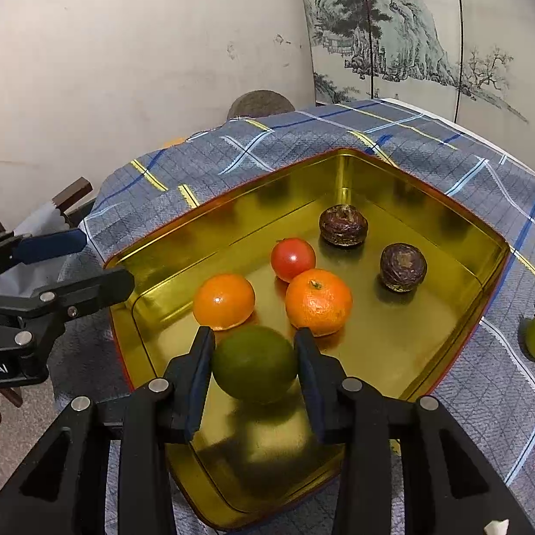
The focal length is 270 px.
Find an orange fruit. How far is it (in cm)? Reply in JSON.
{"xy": [317, 297], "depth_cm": 14.2}
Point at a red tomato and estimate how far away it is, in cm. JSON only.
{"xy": [293, 256], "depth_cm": 17.3}
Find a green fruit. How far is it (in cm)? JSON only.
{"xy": [255, 362], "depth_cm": 9.1}
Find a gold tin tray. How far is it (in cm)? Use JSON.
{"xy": [250, 461], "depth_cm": 11.5}
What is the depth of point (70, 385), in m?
0.148
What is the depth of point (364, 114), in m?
0.429
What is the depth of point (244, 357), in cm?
9.1
